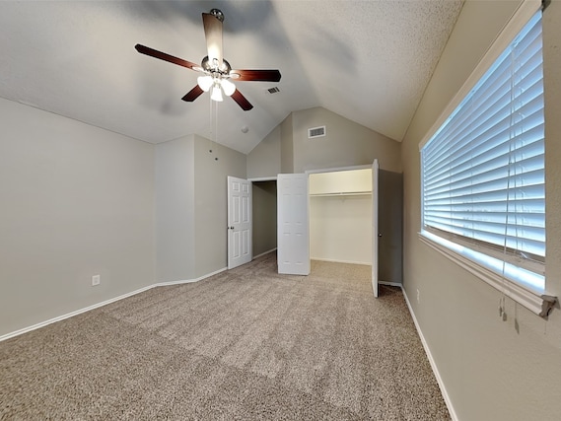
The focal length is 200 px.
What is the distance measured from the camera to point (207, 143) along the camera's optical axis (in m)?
3.70

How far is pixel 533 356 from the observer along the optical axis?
0.58 metres

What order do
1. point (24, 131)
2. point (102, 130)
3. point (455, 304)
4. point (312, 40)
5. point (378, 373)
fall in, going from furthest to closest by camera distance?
point (102, 130) → point (24, 131) → point (312, 40) → point (378, 373) → point (455, 304)

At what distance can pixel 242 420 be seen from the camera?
4.07 ft

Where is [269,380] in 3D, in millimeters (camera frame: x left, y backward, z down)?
(67, -1504, 1273)

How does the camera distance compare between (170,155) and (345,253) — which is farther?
(345,253)

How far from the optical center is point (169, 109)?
2915mm

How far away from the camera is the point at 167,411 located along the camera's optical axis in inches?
52.4

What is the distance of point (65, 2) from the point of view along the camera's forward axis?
1673 mm

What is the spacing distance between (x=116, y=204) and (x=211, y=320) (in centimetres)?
221

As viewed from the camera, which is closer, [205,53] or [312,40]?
[312,40]

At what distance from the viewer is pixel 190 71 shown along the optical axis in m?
2.44

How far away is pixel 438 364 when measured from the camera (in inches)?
55.2

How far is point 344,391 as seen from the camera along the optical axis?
137 cm

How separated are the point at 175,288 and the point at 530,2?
162 inches

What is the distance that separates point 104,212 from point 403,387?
387cm

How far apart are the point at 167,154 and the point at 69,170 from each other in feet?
3.98

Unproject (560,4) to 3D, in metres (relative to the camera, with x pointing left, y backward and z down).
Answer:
(-0.75, -0.49, -0.55)

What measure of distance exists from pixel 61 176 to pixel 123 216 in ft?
2.68

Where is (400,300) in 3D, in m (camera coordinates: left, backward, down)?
(-1.66, -2.61, 1.22)

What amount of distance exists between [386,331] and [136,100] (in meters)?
3.96

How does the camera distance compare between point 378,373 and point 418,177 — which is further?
point 418,177

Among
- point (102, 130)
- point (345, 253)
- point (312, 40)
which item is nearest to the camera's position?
point (312, 40)
